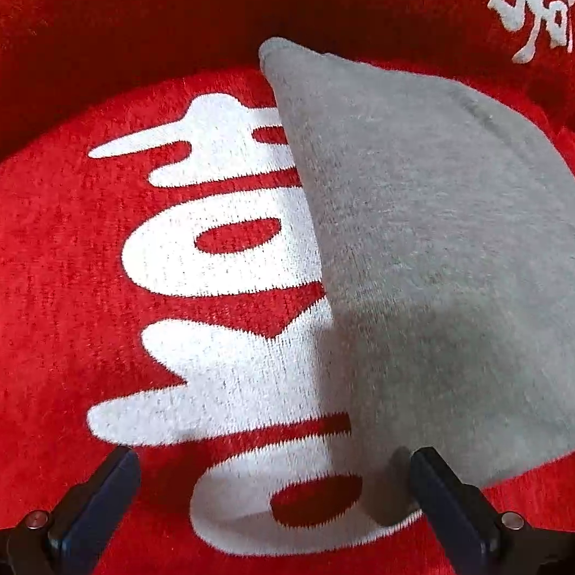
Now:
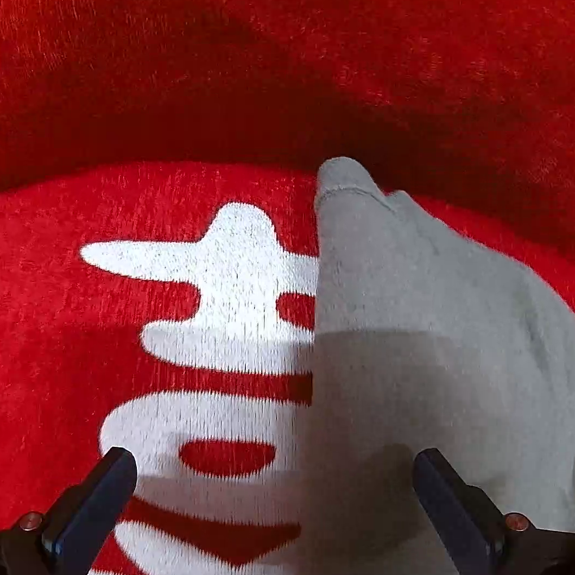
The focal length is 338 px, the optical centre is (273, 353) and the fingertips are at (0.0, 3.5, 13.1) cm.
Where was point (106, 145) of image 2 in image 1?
[94, 83]
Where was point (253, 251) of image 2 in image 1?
[225, 115]
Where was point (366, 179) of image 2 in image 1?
[295, 44]
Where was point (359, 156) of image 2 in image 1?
[286, 35]
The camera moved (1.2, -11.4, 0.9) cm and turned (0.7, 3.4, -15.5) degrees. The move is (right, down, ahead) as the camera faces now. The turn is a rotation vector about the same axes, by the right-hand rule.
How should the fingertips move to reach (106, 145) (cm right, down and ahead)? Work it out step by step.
Match in image 1: (94, 83)
Lens distortion: too large to triangulate
Depth ≈ 15.5 cm
Right of the camera ≈ -10.0 cm
Down from the camera ≈ -12.4 cm
Offset = (right, down, depth) - fingertips = (-10.0, -12.4, 15.5) - (0.0, 3.5, 13.1) = (-10.0, -15.9, 2.4) cm
Between the fingers? no
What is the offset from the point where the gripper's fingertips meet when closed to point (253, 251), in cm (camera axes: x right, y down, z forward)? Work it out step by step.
Match in image 1: (225, 115)
Lens distortion: too large to triangulate
Depth ≈ 18.5 cm
Right of the camera ≈ -1.2 cm
Down from the camera ≈ -5.7 cm
Offset = (right, down, depth) - fingertips = (-1.2, -5.7, 18.5) - (0.0, 3.5, 13.1) = (-1.2, -9.2, 5.4) cm
Between the fingers? no
